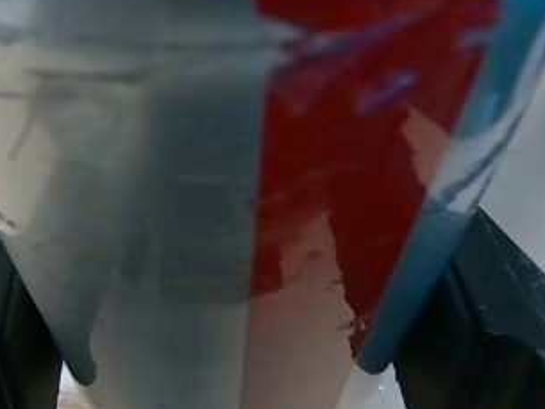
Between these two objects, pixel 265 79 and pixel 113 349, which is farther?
pixel 113 349

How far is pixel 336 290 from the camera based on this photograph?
0.247ft

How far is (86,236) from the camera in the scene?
6.5 centimetres

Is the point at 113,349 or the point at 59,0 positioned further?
the point at 113,349

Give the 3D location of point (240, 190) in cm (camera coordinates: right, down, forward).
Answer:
(-0.3, -0.1, 6.0)

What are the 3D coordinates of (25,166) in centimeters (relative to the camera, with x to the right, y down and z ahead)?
(-2.2, -0.3, 6.0)

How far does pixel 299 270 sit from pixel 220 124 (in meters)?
0.02

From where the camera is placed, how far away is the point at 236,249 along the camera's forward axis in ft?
0.21

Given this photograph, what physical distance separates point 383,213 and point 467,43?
0.060 ft

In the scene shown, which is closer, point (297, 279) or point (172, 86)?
point (172, 86)

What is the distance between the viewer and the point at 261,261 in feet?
0.22

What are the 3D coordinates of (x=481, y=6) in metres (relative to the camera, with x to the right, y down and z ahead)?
(0.015, -0.015, 0.054)

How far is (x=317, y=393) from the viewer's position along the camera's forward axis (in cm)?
9.4

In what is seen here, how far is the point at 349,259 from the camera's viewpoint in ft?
0.23

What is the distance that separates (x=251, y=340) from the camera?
0.08m

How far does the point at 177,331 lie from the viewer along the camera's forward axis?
77 mm

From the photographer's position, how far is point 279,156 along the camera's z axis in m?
0.06

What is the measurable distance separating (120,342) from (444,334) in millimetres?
39

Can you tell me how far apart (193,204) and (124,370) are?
3.5 centimetres
